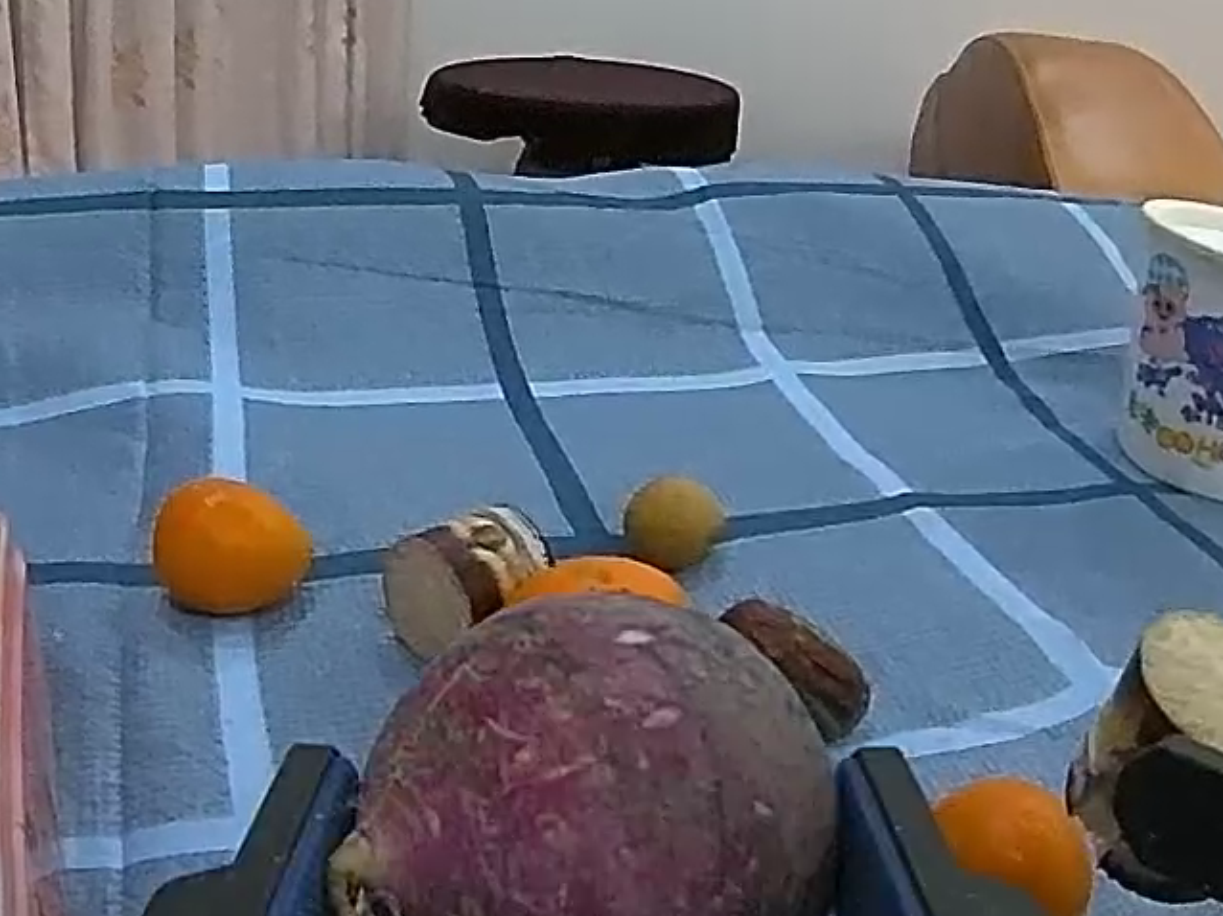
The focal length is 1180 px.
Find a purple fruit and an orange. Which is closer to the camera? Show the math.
Purple fruit: pixel (589, 859), depth: about 9.6 cm
Orange: pixel (227, 547), depth: about 28.8 cm
Depths: 9.6 < 28.8
Closer: purple fruit
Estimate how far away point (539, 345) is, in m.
0.45
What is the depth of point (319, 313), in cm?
44.0
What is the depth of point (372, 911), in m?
0.10
